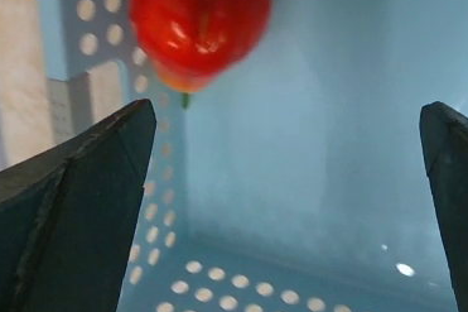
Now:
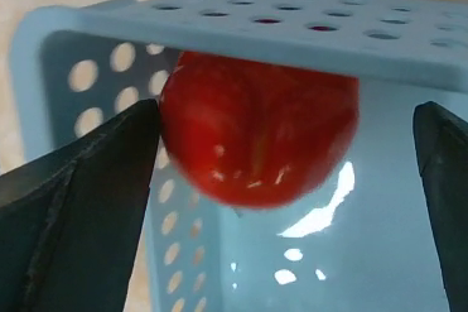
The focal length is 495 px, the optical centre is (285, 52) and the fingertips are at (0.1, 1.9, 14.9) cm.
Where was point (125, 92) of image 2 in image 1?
out of view
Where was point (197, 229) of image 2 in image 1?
[166, 124]
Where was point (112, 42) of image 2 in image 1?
out of view
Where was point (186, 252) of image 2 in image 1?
[157, 142]
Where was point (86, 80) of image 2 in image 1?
out of view
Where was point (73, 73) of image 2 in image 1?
out of view
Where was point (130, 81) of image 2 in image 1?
out of view
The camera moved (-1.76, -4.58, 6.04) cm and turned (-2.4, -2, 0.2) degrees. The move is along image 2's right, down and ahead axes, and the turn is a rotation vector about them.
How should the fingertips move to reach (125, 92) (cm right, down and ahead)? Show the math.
Match in image 1: out of view, so can't triangulate
Depth ≈ 15.1 cm
Right of the camera = (x - centre x) × depth / focal length = (125 - 285) × 15.1 / 495 = -4.9 cm
Down from the camera = (y - centre y) × depth / focal length = (92 - 52) × 15.1 / 495 = 1.2 cm
From the fingertips = (right, down, depth) - fingertips = (-4.9, 1.2, 15.1) - (0.1, 1.9, 14.9) = (-5.0, -0.7, 0.2) cm
If I closed now, would that point be between the fingertips? maybe
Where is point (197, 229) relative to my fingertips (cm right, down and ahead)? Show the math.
Match in image 1: (166, 124)
Lens distortion: small
Corrected for the turn = (166, 124) rotated by (2.4, 2, -0.2) degrees = (185, 103)
Parallax in y = 103 - 229 = -126 px
Pixels from centre = 103 - 52 = 51 px
Depth = (focal length × move down - pixels from centre × move ahead) / parallax = (495 × (-4.58) - 51 × 6.04) / (-126) = (-2267.1 - 308.04) / (-126) = -2575.14 / (-126) = 20.4 cm
Right of the camera = (x - centre x) × depth / focal length = (197 - 285) × 20.4 / 495 = -3.6 cm
Down from the camera = (y - centre y) × depth / focal length = (229 - 52) × 20.4 / 495 = 7.3 cm
From the fingertips = (right, down, depth) - fingertips = (-3.6, 7.3, 20.4) - (0.1, 1.9, 14.9) = (-3.7, 5.4, 5.5) cm
If I closed now, would that point be between the fingertips? no
